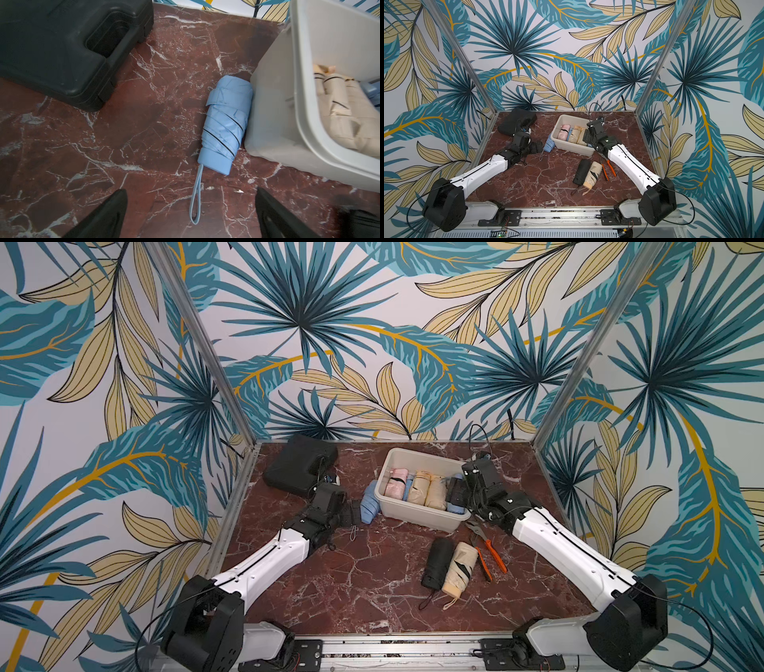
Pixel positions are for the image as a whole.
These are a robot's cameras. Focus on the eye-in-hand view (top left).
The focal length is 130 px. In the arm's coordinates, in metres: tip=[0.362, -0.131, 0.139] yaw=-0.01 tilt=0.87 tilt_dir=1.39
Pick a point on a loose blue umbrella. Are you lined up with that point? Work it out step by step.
Loose blue umbrella: at (225, 124)
Where the gripper would land if lowered straight down: (173, 184)
Error right in the image ≈ 0.075 m
Error up in the image ≈ 0.085 m
Image right, in the arm's axes = (cos(yaw), sin(yaw)) = (cos(-0.01), sin(-0.01)) = (1.000, -0.010)
Image up, in the arm's axes = (-sin(yaw), cos(yaw)) = (0.010, 1.000)
Move = error right × image right + error up × image up = 0.075 × (1.000, -0.010) + 0.085 × (0.010, 1.000) = (0.076, 0.084) m
Target = tip + move = (0.362, -0.131) + (0.076, 0.084) = (0.438, -0.047) m
Distance to move = √(0.076² + 0.084²) = 0.113 m
Lined up (within 0.02 m)? 0.113 ≥ 0.02, so no
